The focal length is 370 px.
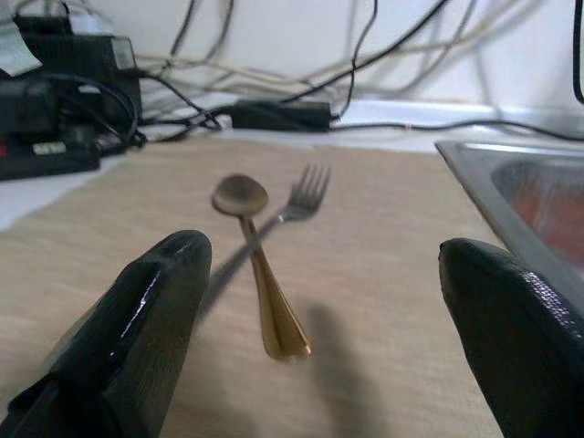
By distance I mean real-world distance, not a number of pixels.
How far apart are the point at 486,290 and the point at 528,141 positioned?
0.49 metres

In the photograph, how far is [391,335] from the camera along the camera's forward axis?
167 millimetres

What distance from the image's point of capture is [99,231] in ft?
0.82

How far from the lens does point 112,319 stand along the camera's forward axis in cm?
6.3

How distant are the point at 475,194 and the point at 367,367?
0.734ft

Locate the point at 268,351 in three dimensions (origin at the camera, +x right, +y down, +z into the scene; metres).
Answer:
(-0.011, 0.059, 0.159)

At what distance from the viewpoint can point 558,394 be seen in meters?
0.06

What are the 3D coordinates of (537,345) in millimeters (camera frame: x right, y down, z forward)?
(42, 22, 62)

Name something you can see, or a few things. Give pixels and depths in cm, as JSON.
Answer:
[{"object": "brass-toned metal spoon", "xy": [255, 265], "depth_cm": 21.6}]

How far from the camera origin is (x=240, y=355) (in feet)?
0.52

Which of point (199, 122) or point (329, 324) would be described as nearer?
point (329, 324)

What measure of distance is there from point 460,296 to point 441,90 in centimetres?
49.1

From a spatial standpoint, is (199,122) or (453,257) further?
(199,122)

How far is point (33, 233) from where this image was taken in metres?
0.25

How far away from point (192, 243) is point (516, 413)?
78 millimetres

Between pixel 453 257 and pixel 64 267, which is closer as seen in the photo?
pixel 453 257

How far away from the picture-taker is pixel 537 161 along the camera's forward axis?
1.388 feet

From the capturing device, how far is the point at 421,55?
19.17 inches
